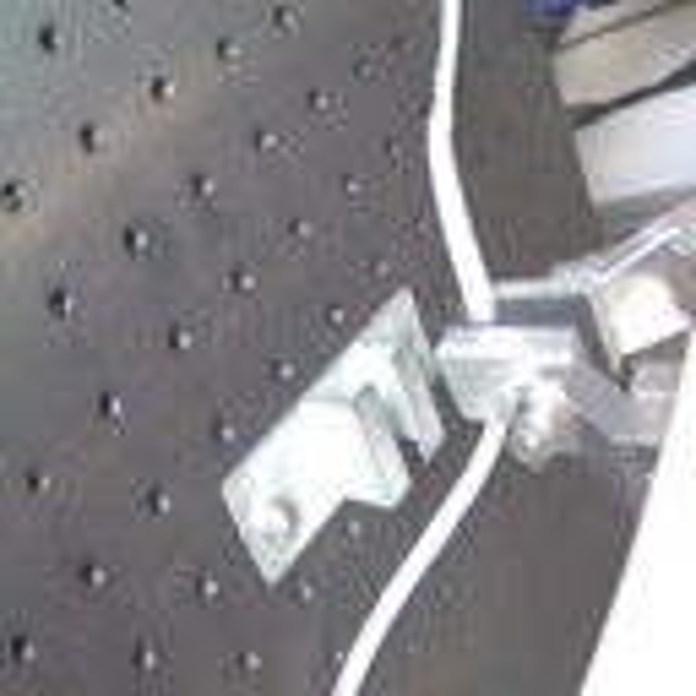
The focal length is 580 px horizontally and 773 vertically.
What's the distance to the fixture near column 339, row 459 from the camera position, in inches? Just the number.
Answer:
6.9
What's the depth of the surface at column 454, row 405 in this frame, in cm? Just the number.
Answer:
22.0
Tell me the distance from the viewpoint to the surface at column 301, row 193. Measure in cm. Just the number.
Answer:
17.8
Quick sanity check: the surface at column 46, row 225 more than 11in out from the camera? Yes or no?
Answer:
no
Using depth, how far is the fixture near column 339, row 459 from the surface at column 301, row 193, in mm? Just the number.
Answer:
63
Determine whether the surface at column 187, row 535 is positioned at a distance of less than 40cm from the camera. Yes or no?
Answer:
yes
